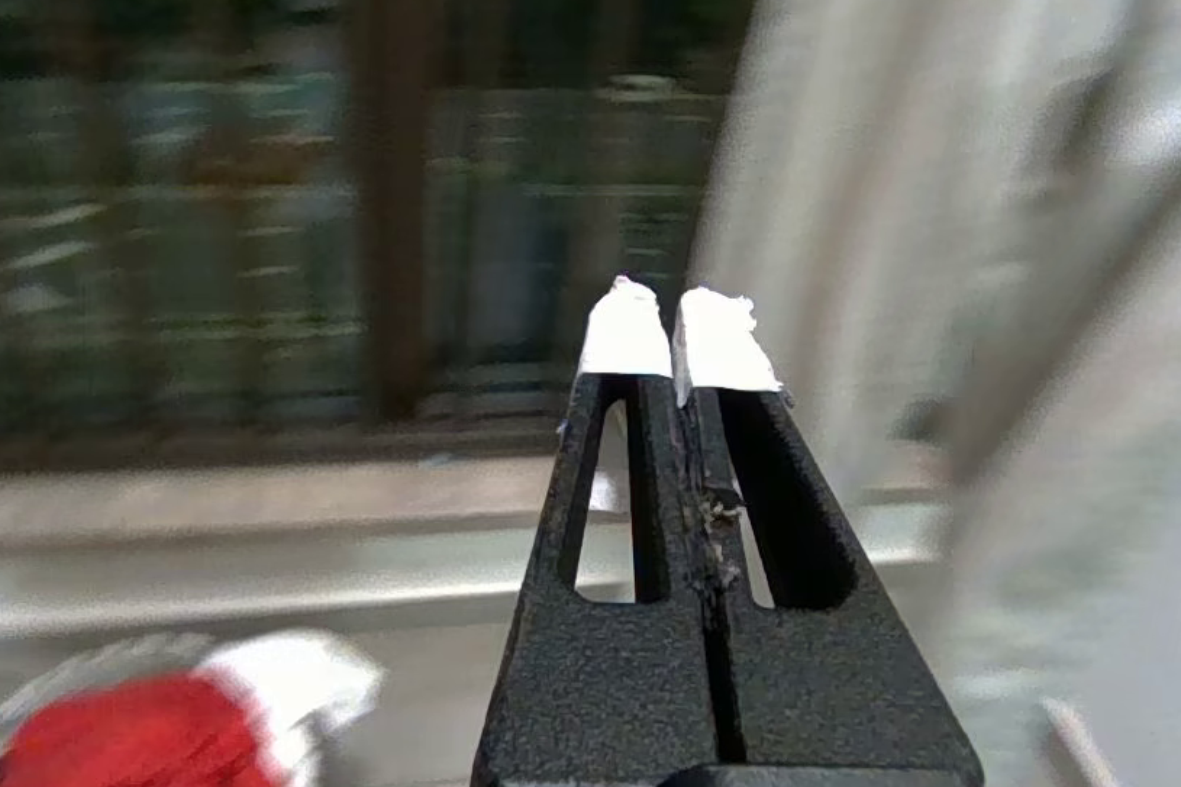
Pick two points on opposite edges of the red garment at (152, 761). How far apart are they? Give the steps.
Real size: about 23.1 cm
Edges: (2, 760), (260, 762)
Apparent size = sqrt((260 - 2)^2 + (762 - 760)^2) = 258 px
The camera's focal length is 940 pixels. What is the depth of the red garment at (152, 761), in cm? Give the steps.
Distance = focal length * real size / apparent size = 940 * 23.1 / 258 = 84.2 cm
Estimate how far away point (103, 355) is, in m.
1.158
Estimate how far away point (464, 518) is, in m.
1.224
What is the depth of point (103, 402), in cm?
119.8
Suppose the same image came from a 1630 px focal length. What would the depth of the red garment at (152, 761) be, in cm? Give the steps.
Distance = focal length * real size / apparent size = 1630 * 23.1 / 258 = 145.9 cm
